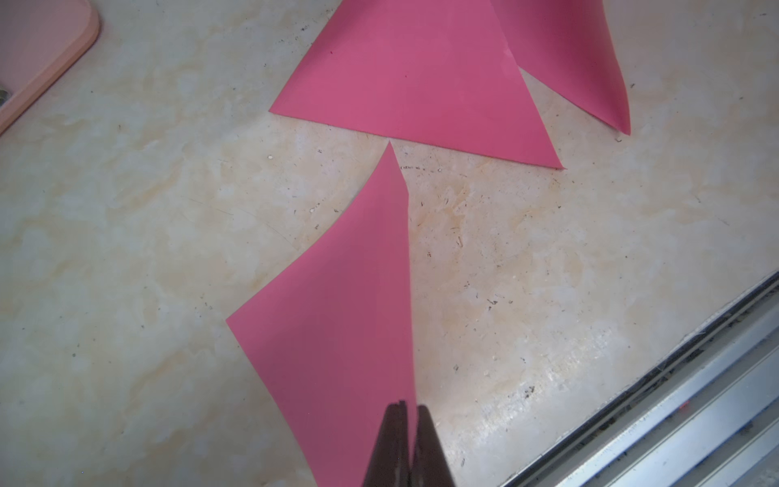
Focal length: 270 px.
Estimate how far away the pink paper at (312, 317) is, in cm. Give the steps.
True span ≈ 14.0 cm
Endpoints: (227, 321), (410, 314)
Span in pixels = √((410 − 227)² + (321 − 314)²) = 183 px
Distance from the camera = focal length × true span ÷ span in pixels = 270 × 14.0 ÷ 183 = 20.7 cm
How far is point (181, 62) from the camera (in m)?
0.258
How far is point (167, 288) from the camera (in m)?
0.216
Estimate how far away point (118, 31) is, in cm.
26.9
